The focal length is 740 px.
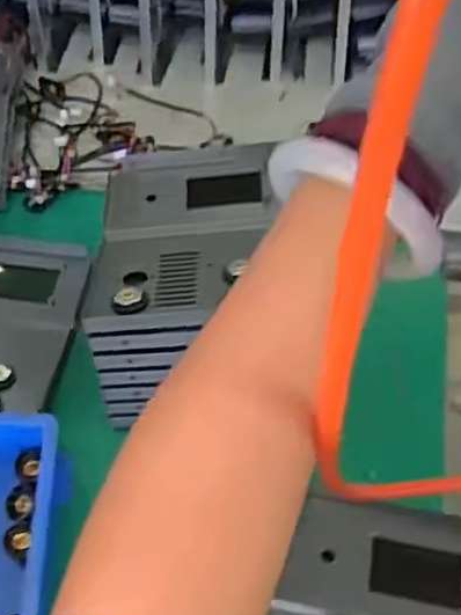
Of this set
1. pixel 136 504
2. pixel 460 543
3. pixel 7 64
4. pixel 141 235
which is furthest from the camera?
pixel 7 64

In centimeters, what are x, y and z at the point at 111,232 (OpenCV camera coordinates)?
(-11.0, -6.8, 68.5)

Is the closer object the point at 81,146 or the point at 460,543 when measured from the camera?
the point at 460,543

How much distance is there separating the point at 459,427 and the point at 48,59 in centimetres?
67.3

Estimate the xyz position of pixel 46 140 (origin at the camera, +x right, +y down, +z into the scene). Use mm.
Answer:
(-216, -194, 881)

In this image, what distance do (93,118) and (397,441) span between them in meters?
0.528

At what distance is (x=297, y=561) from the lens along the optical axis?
1.892 ft

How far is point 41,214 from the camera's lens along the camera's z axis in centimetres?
82.5

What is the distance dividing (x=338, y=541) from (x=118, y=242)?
0.323 m

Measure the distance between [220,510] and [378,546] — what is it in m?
0.396

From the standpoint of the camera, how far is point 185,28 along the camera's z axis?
970 millimetres

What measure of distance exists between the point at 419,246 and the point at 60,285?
1.878 feet

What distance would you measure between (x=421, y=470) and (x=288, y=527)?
44.6cm

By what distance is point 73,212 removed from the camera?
824 mm

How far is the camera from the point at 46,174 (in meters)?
0.843

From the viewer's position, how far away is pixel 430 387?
70.4 centimetres

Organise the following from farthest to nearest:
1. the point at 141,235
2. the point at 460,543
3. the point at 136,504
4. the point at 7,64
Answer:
the point at 7,64
the point at 141,235
the point at 460,543
the point at 136,504

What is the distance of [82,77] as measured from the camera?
3.168ft

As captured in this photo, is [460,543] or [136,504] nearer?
[136,504]

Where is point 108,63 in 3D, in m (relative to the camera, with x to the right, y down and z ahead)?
(-0.158, -0.310, 0.975)

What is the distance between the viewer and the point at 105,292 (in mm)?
625

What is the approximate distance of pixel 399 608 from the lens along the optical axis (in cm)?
55.7
